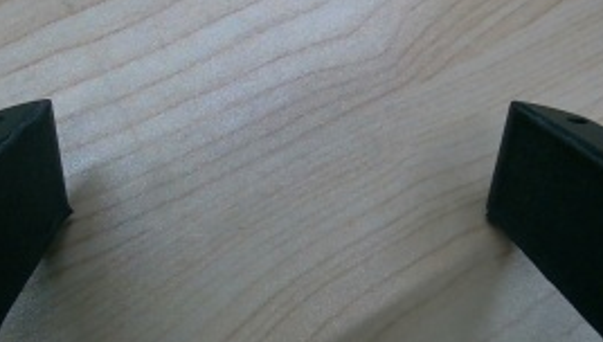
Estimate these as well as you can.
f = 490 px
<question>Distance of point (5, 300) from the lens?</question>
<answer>I'd say 69 millimeters.</answer>
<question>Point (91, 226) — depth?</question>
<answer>Estimated at 98 millimeters.</answer>
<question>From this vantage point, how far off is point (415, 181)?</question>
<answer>I'd estimate 111 millimeters.</answer>
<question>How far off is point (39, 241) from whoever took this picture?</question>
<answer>The camera is 78 millimeters from point (39, 241).</answer>
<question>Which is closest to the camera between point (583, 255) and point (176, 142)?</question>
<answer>That would be point (583, 255).</answer>
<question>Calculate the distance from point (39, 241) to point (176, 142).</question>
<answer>roughly 37 millimeters</answer>
